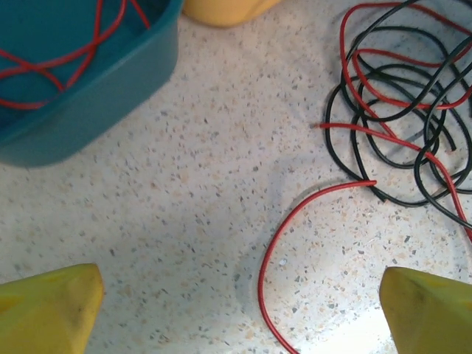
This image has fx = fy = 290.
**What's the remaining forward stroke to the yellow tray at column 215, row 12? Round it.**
Roughly 16 cm ahead of the tips.

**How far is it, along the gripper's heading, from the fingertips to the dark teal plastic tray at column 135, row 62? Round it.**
The dark teal plastic tray at column 135, row 62 is 9 cm ahead.

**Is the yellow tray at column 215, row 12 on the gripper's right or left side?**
Going by the photo, left.

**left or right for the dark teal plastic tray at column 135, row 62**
Pretty sure it's left.

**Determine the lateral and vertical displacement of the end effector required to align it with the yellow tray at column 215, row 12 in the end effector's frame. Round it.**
To line the gripper up with the yellow tray at column 215, row 12 in its own frame, it should move 2 cm to the left and 8 cm up.

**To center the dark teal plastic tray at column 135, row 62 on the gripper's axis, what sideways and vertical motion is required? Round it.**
The sideways and vertical offset from the gripper's axis to the dark teal plastic tray at column 135, row 62 is 5 cm to the left and 6 cm up.

